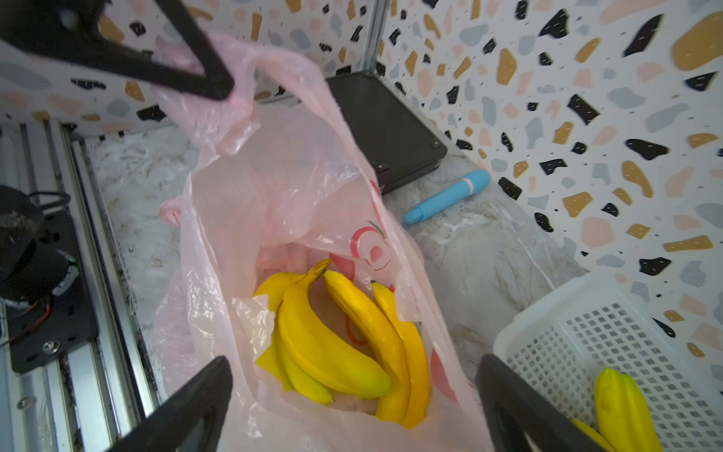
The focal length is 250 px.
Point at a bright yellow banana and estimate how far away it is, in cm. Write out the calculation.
Location: (623, 415)
Edges: (598, 422), (646, 405)
Size in pixels = sqrt((646 - 598)**2 + (422 - 405)**2) = 51 px
Actual size ~ 6.5 cm
Distance from the camera = focal length * actual size / size in pixels = 250 * 6.5 / 51 = 31.9 cm
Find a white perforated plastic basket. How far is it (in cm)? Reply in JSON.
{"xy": [583, 332], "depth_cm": 40.7}
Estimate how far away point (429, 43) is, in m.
0.617
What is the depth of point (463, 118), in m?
0.621
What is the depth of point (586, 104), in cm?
44.0
